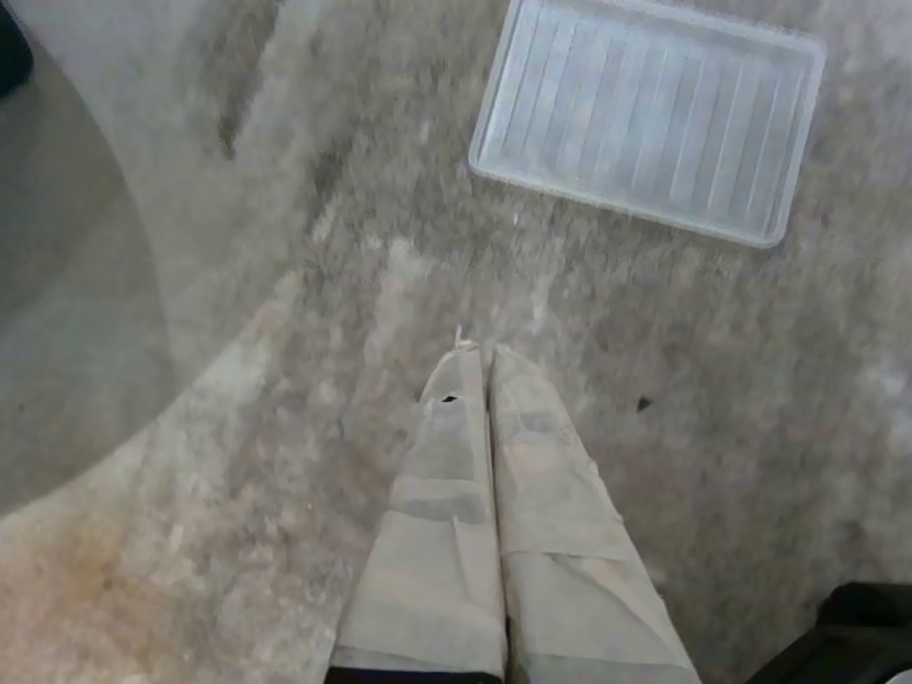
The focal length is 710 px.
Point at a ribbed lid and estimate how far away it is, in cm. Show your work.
Pixel: (647, 114)
Endpoints: (491, 68), (804, 147)
Apparent span = sqrt((804 - 491)^2 + (147 - 68)^2) = 323 px
Actual span ≈ 27.4 cm
Distance = focal length * actual span / apparent span = 710 * 27.4 / 323 = 60.2 cm
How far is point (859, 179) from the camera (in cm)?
59.8
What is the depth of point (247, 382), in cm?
60.2
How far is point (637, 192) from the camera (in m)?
0.600
